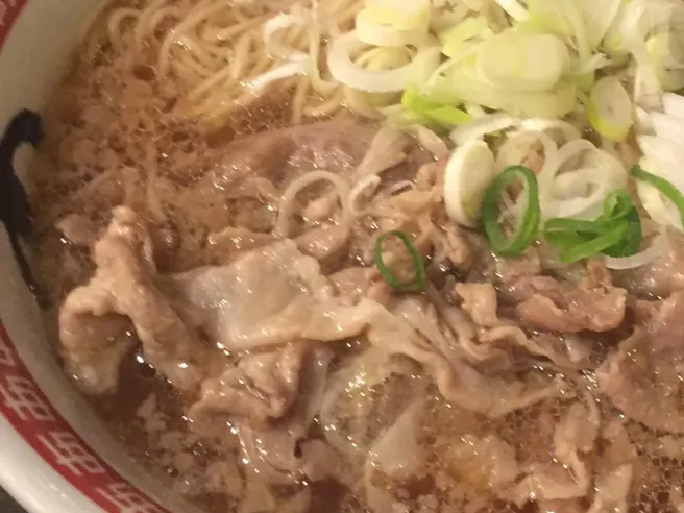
Q: Range to the sliced pork near x=124, y=314 (mm)?
A: 268
Q: The sliced pork near x=124, y=314 is how far from the point at x=548, y=379 (mm)?
A: 79
Q: How far is the pork slice in broth near x=295, y=153 from me, looking through this camera (mm)?
A: 298
Q: Quick one: depth of the point at x=197, y=203 (mm)?
A: 295
